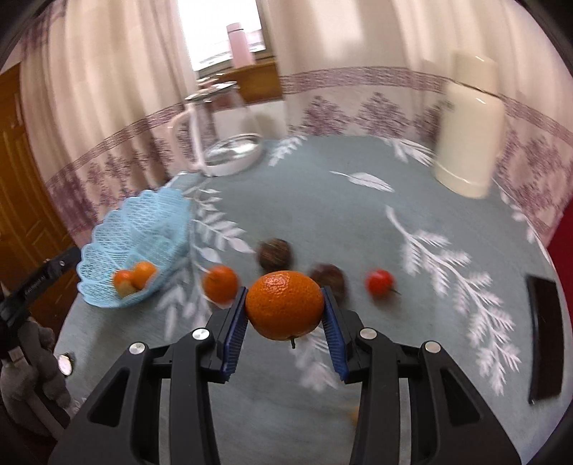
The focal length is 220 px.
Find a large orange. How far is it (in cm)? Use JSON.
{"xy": [285, 302], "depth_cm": 9.7}
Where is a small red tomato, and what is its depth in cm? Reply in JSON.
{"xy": [379, 281], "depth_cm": 18.8}
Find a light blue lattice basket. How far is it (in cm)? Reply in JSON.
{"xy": [148, 228], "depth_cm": 33.1}
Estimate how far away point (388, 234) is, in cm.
25.0
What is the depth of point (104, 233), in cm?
28.8
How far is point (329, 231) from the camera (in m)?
0.274
